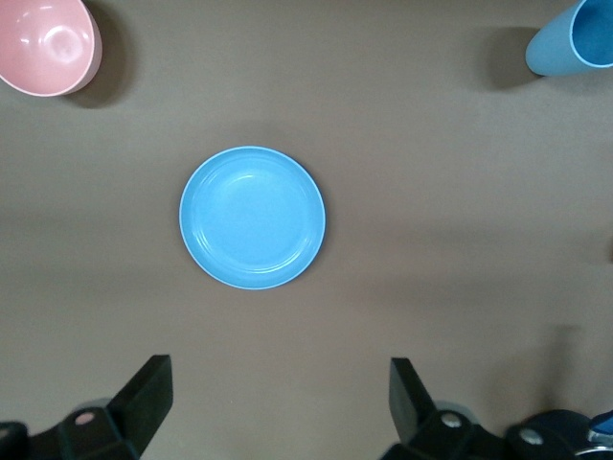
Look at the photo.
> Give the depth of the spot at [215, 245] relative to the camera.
Measured from the camera, the spot at [215, 245] is 53.0 centimetres away.
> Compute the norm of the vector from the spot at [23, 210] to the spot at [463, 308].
The straight-line distance between the spot at [23, 210] and the spot at [463, 308] is 65.8 centimetres.
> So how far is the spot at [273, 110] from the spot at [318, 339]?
The spot at [318, 339] lies at a distance from the spot at [273, 110] of about 34.0 centimetres.
